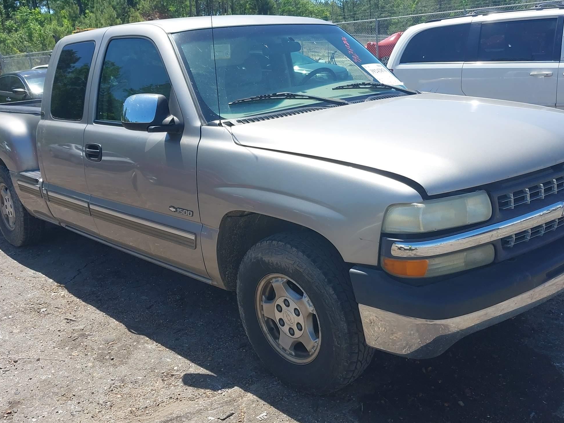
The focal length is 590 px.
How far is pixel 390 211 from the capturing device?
2494mm

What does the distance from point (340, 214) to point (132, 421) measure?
1.56 meters

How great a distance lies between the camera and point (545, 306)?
155 inches

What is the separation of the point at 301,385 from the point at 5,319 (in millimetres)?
2563

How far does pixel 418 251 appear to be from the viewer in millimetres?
2465

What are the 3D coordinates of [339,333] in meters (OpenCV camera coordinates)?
(0.27, 0.57, 2.75)

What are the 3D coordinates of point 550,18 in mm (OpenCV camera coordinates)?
(3276, -2350, 7265)

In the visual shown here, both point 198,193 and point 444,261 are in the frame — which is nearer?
point 444,261

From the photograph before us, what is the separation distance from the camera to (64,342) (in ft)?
13.0

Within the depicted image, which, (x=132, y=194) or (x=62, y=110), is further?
(x=62, y=110)

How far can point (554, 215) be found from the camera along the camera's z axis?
2.81 meters

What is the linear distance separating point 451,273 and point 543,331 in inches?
56.3

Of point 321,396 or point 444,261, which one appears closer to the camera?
point 444,261

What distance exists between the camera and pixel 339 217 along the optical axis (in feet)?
8.64

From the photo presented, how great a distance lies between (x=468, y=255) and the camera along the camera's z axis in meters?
2.58

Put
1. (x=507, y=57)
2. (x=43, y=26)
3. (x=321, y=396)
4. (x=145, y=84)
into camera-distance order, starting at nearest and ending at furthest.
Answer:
1. (x=321, y=396)
2. (x=145, y=84)
3. (x=507, y=57)
4. (x=43, y=26)

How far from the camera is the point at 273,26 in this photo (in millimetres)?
4046

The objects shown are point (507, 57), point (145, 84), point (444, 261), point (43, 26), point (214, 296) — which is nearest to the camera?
point (444, 261)

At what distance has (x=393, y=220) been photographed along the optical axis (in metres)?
2.50

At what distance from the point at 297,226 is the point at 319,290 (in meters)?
0.42

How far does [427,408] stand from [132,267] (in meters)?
3.12

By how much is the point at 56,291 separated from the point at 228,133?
2507mm

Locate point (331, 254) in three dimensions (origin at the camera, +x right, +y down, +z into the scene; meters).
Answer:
(0.24, 0.21, 2.82)
